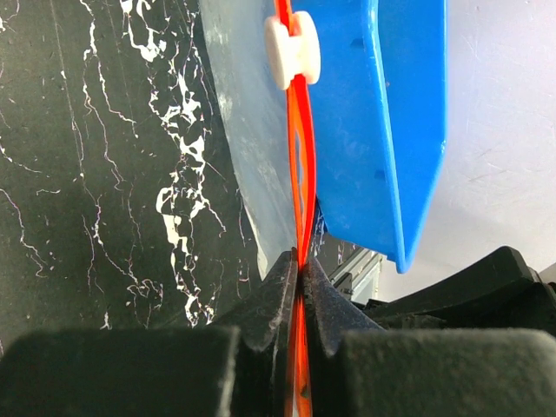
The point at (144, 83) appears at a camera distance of 27.0 centimeters.
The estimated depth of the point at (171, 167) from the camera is 30.1 centimeters.
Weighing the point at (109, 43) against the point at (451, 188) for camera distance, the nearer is the point at (109, 43).
